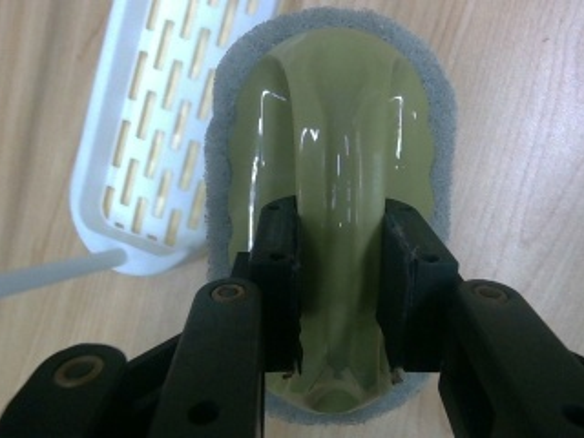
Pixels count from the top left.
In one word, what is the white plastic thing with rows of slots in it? Tray
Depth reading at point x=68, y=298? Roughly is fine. Approx. 0.21 m.
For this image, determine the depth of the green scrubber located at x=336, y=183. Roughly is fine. Approx. 0.09 m.
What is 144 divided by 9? 16
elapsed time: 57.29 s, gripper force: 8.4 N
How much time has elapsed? 57.29 s
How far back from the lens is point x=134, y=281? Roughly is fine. Approx. 0.20 m.
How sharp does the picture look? Slightly soft and grainy
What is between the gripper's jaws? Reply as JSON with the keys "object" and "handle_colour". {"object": "scrubber", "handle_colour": "green"}
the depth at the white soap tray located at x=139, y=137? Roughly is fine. Approx. 0.18 m.
